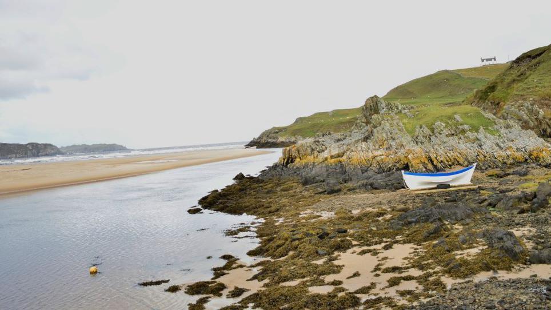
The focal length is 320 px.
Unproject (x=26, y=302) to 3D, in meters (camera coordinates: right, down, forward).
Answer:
(-10.47, 6.22, 13.55)

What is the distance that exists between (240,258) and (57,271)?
9.54 m

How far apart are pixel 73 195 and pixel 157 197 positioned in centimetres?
1478

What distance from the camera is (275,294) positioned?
1220cm

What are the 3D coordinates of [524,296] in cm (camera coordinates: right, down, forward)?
(649, 369, 839)

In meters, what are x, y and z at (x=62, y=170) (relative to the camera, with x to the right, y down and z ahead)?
(-52.00, 3.84, 78.62)

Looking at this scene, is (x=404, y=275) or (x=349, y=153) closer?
(x=404, y=275)

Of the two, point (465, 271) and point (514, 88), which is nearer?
point (465, 271)

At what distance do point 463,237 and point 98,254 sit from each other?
19.7m

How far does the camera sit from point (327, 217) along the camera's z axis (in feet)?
73.7

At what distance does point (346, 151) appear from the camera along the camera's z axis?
136 feet

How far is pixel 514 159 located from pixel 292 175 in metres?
24.6

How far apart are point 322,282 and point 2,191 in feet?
190

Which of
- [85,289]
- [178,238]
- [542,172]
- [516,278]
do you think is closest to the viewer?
[516,278]

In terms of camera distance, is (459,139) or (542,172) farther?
(459,139)

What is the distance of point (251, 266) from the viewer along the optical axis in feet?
52.8

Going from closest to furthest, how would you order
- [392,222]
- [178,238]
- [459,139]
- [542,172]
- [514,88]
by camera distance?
[392,222]
[178,238]
[542,172]
[459,139]
[514,88]

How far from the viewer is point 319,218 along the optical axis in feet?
74.3

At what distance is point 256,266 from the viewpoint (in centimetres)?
1594

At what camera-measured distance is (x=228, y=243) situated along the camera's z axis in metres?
20.0

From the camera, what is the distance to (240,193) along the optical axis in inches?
1435

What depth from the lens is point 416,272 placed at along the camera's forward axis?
12.0m

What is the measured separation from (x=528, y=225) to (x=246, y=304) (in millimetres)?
12647
